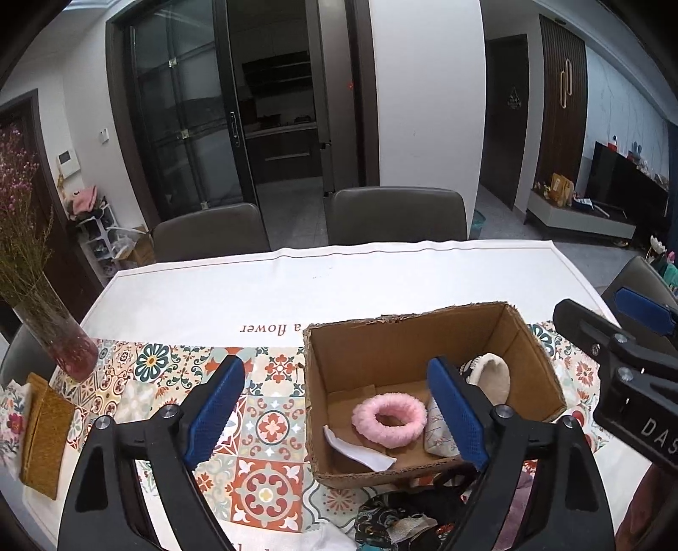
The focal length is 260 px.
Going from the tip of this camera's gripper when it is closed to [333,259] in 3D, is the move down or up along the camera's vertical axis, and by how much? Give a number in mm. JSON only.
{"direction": "up", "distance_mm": 104}

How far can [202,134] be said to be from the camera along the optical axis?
119.9 centimetres

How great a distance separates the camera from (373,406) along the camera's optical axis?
27.0 cm

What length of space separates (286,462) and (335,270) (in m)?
0.404

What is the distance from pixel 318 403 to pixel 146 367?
0.395 meters

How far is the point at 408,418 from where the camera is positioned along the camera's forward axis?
0.276 meters

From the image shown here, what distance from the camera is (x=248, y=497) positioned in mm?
241

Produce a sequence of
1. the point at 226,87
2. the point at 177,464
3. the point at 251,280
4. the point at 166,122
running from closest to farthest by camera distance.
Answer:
1. the point at 177,464
2. the point at 251,280
3. the point at 226,87
4. the point at 166,122

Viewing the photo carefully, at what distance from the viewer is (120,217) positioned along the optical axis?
1.379 metres

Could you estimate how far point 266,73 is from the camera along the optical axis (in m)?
2.383

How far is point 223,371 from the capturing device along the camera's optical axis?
0.092m

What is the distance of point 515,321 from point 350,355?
19.6cm

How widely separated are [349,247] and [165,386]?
510 millimetres

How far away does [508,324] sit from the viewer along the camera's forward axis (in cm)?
25.5

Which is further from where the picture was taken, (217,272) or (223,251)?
(223,251)

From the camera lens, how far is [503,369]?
24.0cm

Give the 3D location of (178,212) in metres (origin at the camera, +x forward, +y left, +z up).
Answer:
(1.571, 1.131, 0.548)

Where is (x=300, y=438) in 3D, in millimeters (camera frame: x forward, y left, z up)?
(309, 48, -202)

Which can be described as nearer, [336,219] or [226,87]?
[336,219]

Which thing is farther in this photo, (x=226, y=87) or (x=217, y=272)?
(x=226, y=87)

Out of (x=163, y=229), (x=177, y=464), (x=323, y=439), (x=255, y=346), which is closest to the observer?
(x=177, y=464)

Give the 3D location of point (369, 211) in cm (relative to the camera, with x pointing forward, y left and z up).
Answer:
(65.5, -8.6, 19.9)

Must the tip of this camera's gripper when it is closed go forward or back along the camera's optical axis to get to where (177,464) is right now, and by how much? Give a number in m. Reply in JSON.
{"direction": "back", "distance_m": 0.085}

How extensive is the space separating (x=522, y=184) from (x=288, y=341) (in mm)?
2920

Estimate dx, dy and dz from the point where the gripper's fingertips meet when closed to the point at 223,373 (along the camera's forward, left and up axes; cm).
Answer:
(-4.0, 4.3, 0.2)

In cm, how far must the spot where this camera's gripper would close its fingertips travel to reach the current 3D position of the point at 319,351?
15.2

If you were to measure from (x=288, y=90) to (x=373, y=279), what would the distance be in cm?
342.8
